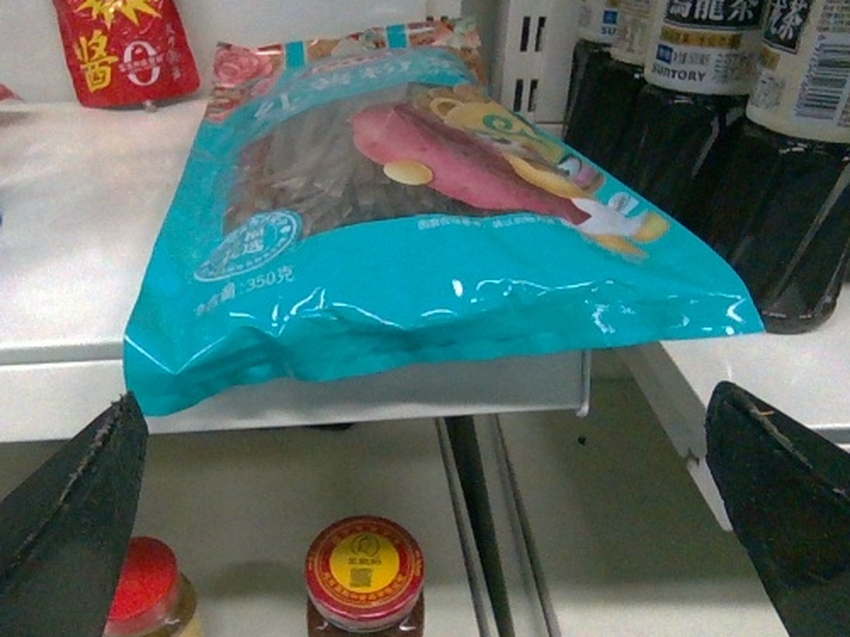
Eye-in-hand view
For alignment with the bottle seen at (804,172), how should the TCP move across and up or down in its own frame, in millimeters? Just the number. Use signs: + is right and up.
[189, -41]
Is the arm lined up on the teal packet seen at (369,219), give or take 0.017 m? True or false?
false
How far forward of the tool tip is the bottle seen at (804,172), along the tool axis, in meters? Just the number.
0.20
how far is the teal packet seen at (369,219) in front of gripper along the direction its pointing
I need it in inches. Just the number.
6
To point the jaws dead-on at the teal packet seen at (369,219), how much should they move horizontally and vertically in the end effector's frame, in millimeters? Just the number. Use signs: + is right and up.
[-4, -38]
